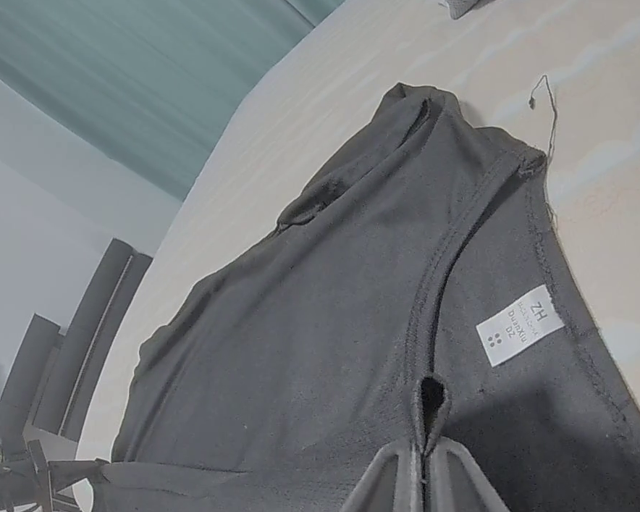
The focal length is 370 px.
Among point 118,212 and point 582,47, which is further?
point 118,212

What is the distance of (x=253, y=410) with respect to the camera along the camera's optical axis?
246mm

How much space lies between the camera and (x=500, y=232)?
0.502ft

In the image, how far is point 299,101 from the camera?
2.061 ft

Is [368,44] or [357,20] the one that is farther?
[357,20]

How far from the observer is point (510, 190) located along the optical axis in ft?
0.514

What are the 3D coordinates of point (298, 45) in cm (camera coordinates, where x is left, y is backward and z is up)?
(9.7, -118.4, 70.1)

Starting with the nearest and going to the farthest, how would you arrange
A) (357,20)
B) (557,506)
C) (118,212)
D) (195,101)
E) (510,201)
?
1. (557,506)
2. (510,201)
3. (357,20)
4. (195,101)
5. (118,212)

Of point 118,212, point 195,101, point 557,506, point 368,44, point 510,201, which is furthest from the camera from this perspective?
point 118,212

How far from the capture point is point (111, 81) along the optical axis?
1.957m

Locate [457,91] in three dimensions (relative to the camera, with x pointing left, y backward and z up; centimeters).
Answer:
(-9.7, -24.8, 12.2)

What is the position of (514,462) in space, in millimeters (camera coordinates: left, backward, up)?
(-62, -105, -71)

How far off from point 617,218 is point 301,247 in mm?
216

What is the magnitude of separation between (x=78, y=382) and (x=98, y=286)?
1.800 feet

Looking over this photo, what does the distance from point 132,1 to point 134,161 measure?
3.664 feet

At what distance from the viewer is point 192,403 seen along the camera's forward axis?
0.331m

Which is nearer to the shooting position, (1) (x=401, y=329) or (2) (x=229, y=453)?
(1) (x=401, y=329)

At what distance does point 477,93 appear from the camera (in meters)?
0.228

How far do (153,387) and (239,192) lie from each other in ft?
1.017

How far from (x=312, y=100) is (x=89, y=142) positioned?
2.411 meters

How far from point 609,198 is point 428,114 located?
0.138 m

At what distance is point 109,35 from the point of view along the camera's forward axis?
5.646 feet

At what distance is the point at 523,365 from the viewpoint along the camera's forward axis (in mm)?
117
